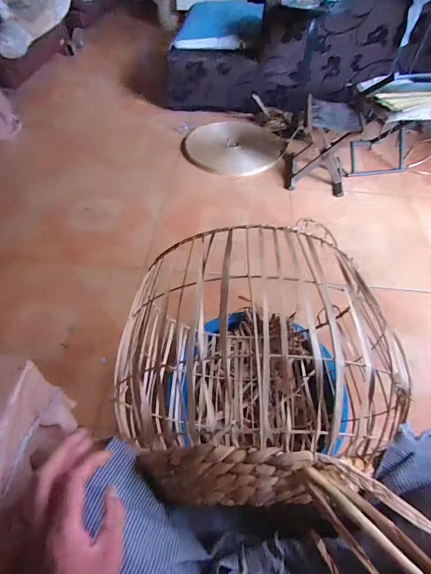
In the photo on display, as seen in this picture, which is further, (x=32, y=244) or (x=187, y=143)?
(x=187, y=143)

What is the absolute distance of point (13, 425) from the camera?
20.43 inches

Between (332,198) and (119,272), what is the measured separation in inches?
41.80

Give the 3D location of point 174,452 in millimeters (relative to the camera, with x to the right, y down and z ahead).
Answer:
(-53, 214, 404)

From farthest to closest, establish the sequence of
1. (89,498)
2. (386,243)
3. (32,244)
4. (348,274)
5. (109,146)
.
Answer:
1. (109,146)
2. (386,243)
3. (32,244)
4. (348,274)
5. (89,498)

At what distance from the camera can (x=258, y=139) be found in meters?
1.673

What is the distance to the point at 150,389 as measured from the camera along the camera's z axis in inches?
29.07

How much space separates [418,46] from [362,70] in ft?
1.014

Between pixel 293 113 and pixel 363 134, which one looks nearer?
pixel 363 134

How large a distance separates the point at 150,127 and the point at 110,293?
116.6cm

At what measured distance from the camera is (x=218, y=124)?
1728 millimetres

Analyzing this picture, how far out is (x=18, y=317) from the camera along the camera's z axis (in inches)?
42.85

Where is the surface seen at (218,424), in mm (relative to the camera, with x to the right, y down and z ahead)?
(7, 363, 826)

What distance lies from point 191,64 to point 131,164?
684 mm

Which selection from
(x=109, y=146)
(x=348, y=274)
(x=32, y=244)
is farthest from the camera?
(x=109, y=146)

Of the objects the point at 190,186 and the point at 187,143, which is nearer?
the point at 190,186

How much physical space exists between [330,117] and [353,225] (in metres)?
0.492

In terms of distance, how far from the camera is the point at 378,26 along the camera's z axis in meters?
1.499

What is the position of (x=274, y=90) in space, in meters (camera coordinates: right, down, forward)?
(0.322, -1.074, 1.706)

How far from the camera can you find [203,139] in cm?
177.3

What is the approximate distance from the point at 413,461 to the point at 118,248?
1215mm

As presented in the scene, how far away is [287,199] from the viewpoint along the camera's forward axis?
61.90 inches

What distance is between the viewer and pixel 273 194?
157.3 cm
